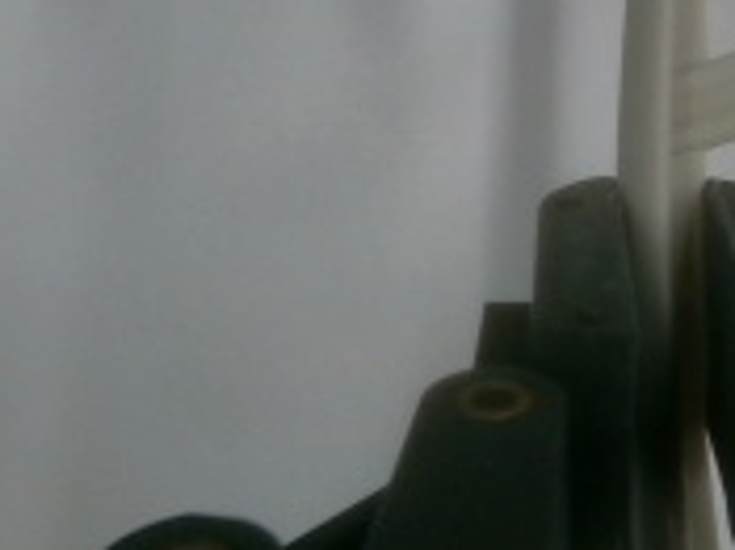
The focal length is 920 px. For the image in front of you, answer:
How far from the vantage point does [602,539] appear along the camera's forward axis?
0.241 ft

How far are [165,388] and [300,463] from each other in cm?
2.6

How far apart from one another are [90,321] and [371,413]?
51mm

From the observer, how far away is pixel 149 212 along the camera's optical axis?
17.1 cm

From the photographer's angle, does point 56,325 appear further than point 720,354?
Yes

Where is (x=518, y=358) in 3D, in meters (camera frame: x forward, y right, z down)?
(0.075, 0.012, 0.007)

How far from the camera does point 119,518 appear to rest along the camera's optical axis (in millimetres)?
168

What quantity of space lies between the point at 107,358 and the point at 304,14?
69 millimetres

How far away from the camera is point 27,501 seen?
172mm

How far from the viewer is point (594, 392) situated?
7.1 centimetres

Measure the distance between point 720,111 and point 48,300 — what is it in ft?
0.410

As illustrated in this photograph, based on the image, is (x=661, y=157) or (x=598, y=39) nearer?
(x=661, y=157)

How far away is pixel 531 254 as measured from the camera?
15.8 cm

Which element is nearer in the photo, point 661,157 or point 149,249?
point 661,157

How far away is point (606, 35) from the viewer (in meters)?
0.157

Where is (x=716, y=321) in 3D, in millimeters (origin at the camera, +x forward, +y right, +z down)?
(84, 33, 5)

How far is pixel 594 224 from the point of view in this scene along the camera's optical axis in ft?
0.287

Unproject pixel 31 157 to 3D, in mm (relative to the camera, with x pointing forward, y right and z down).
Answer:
(176, -57, -21)

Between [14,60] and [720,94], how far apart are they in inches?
5.27

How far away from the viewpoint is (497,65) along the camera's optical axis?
16.1 centimetres

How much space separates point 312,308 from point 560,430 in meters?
0.103
